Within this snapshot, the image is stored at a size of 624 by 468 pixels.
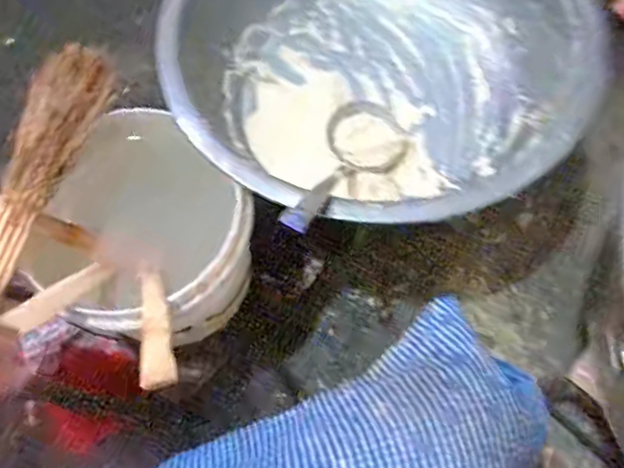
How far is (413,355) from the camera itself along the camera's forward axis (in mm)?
540

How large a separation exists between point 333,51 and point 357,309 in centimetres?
42.3

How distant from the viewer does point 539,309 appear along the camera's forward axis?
974mm

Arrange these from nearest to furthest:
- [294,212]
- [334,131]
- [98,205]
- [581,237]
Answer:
[294,212]
[98,205]
[334,131]
[581,237]

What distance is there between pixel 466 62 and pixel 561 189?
30.6 centimetres

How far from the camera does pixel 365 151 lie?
0.803 m

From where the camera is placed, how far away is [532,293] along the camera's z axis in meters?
0.982

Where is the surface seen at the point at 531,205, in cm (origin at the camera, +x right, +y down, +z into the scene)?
(38.1, -5.1, 99.3)

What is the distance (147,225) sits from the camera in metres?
0.650

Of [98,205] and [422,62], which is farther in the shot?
[422,62]

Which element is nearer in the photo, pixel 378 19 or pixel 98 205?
pixel 98 205

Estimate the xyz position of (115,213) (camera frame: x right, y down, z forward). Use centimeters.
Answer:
(-22.2, -2.3, 63.9)

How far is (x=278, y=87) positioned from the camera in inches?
33.22

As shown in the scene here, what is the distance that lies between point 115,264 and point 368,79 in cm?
46.2

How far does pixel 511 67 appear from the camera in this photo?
2.674 ft

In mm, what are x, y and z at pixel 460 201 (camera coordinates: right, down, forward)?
(160, -35, 617)

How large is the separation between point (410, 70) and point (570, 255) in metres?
0.423

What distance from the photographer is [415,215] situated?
2.029ft

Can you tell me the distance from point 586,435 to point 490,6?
62.0 cm

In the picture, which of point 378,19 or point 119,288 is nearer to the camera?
point 119,288

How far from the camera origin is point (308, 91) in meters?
0.845

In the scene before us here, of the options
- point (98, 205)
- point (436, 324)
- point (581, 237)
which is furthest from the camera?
point (581, 237)

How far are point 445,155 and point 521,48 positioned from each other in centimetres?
18.9
